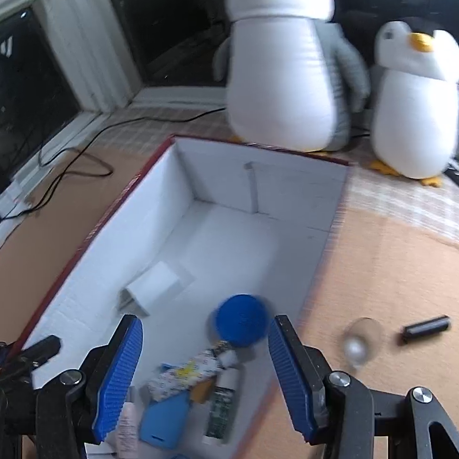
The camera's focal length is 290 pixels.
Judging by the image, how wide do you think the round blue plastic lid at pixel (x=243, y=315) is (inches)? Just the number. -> 1.9
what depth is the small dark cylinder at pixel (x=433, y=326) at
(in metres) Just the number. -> 0.204
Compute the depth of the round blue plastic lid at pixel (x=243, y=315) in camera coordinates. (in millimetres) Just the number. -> 262
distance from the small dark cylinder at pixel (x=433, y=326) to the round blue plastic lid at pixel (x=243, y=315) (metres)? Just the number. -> 0.187
